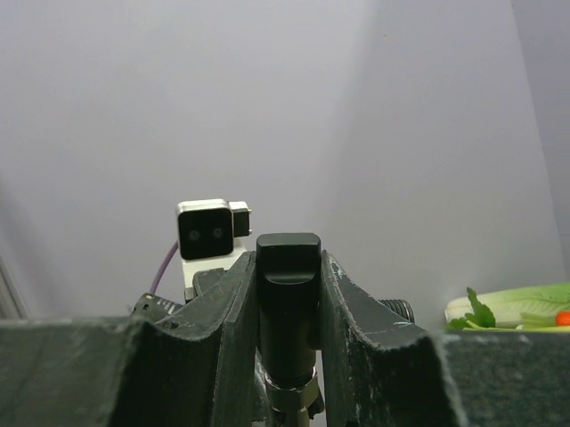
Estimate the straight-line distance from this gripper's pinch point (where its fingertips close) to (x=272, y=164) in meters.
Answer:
0.509

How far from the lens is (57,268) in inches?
23.06

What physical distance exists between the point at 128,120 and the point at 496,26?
0.739 m

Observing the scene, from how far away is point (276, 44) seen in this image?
629 millimetres

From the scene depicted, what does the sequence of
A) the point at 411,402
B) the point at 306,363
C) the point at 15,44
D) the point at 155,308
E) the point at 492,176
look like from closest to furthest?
the point at 411,402 < the point at 306,363 < the point at 155,308 < the point at 15,44 < the point at 492,176

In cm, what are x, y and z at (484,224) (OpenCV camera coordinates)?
(40.8, 1.2, 73.7)

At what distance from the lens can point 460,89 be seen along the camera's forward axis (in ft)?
2.301

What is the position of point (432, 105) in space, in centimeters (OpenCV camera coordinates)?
(27.9, -22.6, 69.2)

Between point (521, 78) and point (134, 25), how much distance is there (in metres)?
0.761

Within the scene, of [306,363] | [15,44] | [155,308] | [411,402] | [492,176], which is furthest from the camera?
[492,176]

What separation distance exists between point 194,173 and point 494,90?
24.68 inches

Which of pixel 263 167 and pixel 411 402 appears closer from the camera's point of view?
pixel 411 402

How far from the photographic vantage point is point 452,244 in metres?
0.725

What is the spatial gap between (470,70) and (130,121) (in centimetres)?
66.0

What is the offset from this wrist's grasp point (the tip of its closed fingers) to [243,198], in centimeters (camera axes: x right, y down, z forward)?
(-8.7, -5.5, 48.9)

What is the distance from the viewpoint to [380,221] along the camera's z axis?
27.20 inches

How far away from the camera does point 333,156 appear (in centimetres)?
66.3

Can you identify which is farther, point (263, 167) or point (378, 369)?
point (263, 167)

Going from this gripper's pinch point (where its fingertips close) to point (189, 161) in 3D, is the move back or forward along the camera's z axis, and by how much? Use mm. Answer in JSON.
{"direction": "forward", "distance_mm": 465}

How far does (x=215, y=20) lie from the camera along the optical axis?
0.608m

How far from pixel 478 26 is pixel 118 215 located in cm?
78.3

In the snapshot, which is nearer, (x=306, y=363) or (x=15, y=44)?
(x=306, y=363)

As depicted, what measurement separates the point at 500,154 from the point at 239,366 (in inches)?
31.85

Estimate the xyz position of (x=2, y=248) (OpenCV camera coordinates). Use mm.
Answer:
(-476, 49, 568)

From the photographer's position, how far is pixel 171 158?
0.609 metres

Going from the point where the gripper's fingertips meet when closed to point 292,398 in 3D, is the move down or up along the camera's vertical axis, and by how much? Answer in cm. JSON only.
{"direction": "down", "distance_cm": 6.3}

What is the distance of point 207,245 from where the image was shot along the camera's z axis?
0.891 ft
